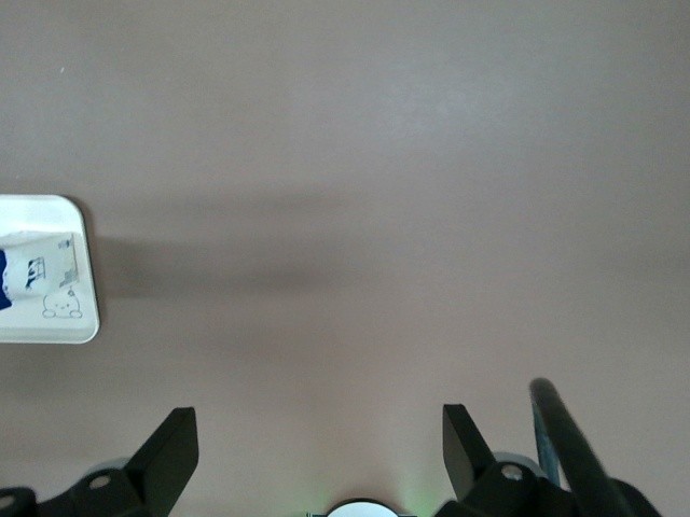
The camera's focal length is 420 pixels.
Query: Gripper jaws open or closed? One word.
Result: Open
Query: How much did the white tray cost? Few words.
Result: Can't tell from a photo.
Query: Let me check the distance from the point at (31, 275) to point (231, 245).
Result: 24.4 cm.
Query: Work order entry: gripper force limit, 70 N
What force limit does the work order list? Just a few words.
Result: 70 N
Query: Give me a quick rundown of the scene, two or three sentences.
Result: A mostly bare, greyish-beige surface seen from above. A white tray with a cartoon bear drawn on it is cut off by the left edge, with a white and blue packet lying in it. Black gripper parts show along the bottom, with a white rounded shape between them.
